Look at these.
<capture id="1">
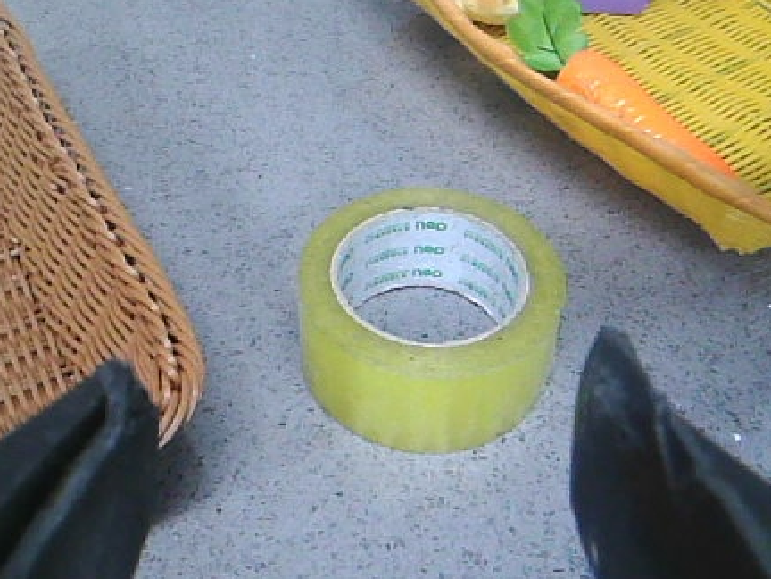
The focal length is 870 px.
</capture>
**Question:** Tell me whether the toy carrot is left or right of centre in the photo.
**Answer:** Right.

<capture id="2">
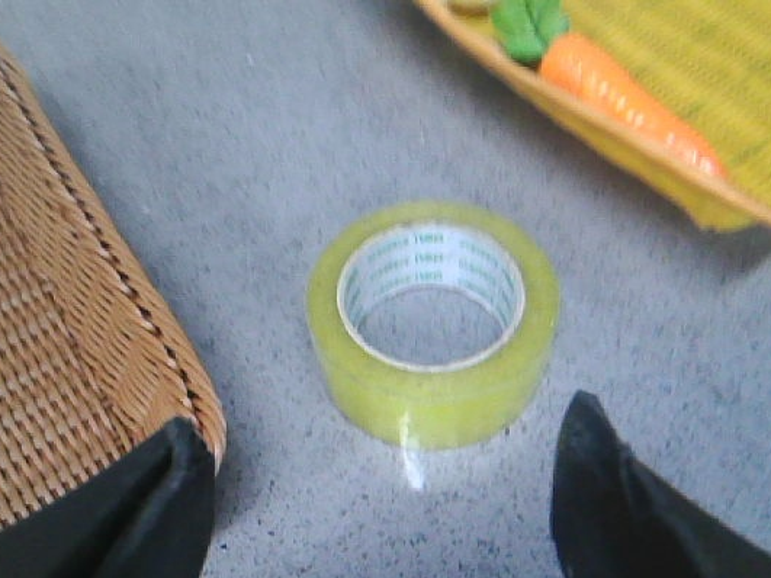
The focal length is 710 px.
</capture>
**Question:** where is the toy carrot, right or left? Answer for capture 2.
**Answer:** Right.

